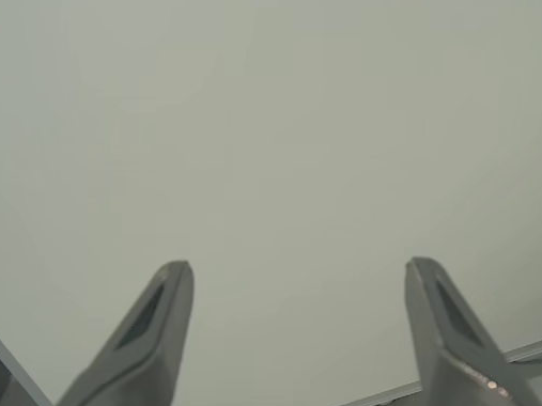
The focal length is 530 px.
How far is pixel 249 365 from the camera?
2.644ft

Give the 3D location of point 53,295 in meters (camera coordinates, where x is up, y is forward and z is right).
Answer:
(-0.139, 0.787, -0.323)

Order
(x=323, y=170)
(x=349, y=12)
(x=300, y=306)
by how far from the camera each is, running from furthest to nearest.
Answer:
(x=300, y=306)
(x=323, y=170)
(x=349, y=12)

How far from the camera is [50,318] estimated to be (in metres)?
0.80

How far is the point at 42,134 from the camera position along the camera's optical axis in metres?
0.69

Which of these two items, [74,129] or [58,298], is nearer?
[74,129]

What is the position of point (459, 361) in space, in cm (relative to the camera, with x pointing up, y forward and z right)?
(-2.5, 8.0, 3.0)

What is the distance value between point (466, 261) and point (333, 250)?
185 mm

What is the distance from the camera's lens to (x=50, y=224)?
29.25 inches

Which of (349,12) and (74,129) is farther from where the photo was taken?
(74,129)

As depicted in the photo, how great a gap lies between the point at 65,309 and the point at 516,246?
2.160ft

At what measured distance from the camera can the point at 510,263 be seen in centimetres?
70.4

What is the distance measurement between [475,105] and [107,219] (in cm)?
50.5

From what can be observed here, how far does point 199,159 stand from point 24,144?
0.23 m

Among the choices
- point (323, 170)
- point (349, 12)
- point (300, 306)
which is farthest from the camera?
point (300, 306)

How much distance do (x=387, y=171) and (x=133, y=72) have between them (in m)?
0.34

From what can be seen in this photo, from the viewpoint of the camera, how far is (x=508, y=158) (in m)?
0.65

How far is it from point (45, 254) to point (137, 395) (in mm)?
748

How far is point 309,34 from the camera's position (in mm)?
622

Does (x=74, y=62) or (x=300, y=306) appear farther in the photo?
(x=300, y=306)

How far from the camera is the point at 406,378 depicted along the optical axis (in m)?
0.79

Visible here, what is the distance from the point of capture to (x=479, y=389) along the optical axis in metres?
0.08

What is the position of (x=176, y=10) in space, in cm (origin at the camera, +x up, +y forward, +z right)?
(22.3, 62.4, -10.8)
